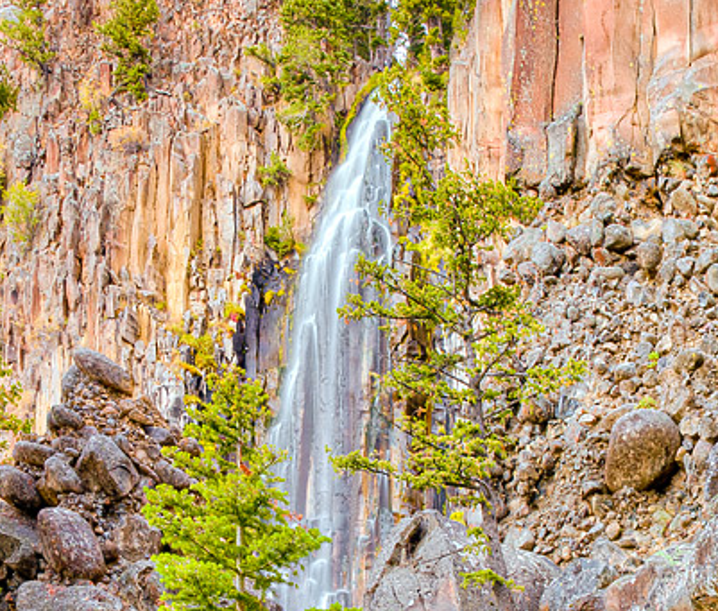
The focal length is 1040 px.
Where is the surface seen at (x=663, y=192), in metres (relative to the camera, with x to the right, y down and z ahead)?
(4.71, -1.79, 16.49)

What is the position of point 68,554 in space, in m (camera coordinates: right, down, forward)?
(-3.67, 3.11, 13.09)

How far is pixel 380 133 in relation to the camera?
27656 millimetres

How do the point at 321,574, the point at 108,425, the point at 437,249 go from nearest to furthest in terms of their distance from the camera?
the point at 437,249, the point at 108,425, the point at 321,574

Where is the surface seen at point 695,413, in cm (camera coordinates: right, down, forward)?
(428, 134, 1386)

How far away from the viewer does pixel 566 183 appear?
1770 centimetres

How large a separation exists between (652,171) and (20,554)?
1090 centimetres

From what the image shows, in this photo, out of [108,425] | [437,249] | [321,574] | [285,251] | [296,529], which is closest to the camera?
[296,529]

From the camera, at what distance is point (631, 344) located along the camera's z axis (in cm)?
1557

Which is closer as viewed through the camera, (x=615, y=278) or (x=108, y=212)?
(x=615, y=278)

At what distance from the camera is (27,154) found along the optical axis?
34746 millimetres

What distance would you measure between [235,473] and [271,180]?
23017mm

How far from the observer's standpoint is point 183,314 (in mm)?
29749

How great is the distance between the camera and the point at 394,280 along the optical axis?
40.8 feet

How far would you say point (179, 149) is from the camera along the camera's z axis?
1208 inches

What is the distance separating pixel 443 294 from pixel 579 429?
13.4ft

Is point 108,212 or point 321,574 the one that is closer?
point 321,574

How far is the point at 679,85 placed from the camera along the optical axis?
1657cm

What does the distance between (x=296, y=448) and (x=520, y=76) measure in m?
10.2

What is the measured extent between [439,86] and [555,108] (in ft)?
22.3

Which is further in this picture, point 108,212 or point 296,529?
point 108,212

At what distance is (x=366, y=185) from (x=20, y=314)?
1318 centimetres

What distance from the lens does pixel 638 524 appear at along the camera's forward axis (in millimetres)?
13352
